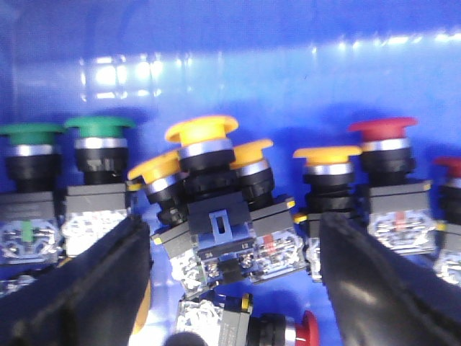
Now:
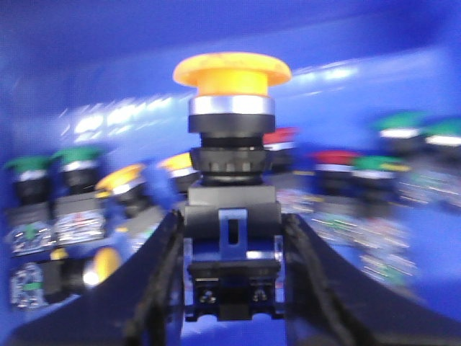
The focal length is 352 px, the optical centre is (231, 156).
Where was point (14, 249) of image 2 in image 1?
[5, 253]
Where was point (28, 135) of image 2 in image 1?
[33, 91]
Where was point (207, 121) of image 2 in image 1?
moved
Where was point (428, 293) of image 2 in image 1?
out of view
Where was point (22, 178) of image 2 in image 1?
[20, 153]
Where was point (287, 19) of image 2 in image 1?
out of view
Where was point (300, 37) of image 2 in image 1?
out of view
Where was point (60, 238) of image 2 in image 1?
[70, 246]
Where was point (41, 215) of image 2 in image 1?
[44, 210]
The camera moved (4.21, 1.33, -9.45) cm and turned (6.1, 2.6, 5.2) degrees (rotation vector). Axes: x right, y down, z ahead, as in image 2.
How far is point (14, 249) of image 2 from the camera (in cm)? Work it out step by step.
In image 1: (5, 253)
Lens distortion: small
With the camera's turn undone = (5, 253) rotated by (-6.1, -2.6, -5.2) degrees = (-16, 321)
Shift in y = 321 − 249 = 72 px
Pixels from centre = 321 − 156 = 165 px
Depth = (focal length × move down − pixels from centre × move ahead) ÷ shift = (352 × 1.33 − 165 × (-9.45)) ÷ 72 = (468.16 − (-1559.25)) ÷ 72 = 2027.41 ÷ 72 = 28.2 cm
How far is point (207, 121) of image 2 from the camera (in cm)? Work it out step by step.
In image 1: it moved, so can't triangulate
Depth by eye ≈ 10.7 cm
